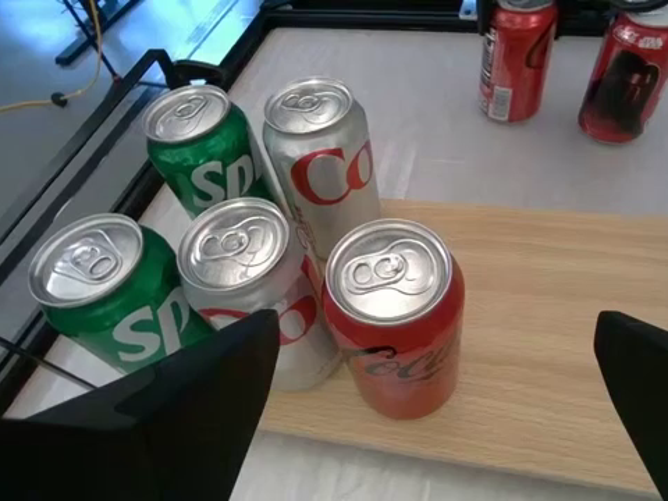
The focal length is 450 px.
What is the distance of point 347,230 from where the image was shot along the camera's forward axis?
32.0cm

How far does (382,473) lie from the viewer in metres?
0.300

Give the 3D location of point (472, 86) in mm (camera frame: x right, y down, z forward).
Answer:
(171, -201, 541)

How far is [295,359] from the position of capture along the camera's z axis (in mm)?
257

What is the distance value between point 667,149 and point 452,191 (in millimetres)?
224

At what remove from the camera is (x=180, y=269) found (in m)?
0.215

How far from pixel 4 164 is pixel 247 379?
9.479 ft

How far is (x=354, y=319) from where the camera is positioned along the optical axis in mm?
184

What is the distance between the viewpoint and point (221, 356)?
8.2cm

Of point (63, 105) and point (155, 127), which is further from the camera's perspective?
point (63, 105)

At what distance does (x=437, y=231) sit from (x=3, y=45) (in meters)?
3.993

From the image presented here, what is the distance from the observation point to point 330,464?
311 mm

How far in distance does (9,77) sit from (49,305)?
11.589ft

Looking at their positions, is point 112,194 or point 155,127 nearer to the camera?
point 155,127

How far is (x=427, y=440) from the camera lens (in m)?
0.262

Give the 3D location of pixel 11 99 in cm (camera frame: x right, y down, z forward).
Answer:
(-187.3, -88.3, 282.7)

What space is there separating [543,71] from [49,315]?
457mm

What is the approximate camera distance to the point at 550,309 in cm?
29.5

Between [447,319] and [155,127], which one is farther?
[155,127]

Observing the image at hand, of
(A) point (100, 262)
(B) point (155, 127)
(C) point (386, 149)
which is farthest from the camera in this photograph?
(C) point (386, 149)

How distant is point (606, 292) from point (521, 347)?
0.075 metres

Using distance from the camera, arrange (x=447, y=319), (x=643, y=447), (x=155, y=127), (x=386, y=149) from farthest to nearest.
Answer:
(x=386, y=149) > (x=155, y=127) > (x=447, y=319) > (x=643, y=447)

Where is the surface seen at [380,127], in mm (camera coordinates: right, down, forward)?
(55, -143, 523)
